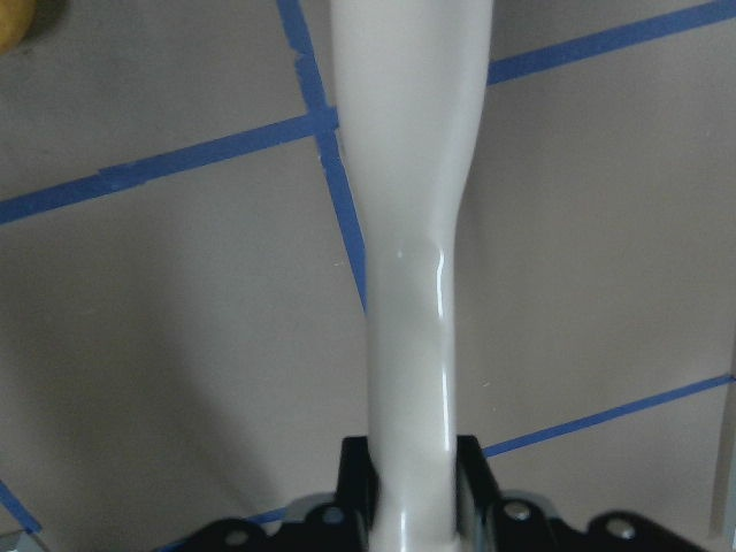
point column 154, row 444 distance from viewpoint (m)	0.31
point column 630, row 533 depth (from camera) (m)	0.10
point column 248, row 55 range from camera (m)	0.23
distance from camera to point column 66, row 152 (m)	0.23
measured depth of point column 24, row 138 (m)	0.23
measured distance point column 248, row 55 to point column 154, row 444 (m)	0.23
line length point column 630, row 533 to point column 31, row 252 (m)	0.26
point column 31, row 252 z distance from camera (m)	0.25
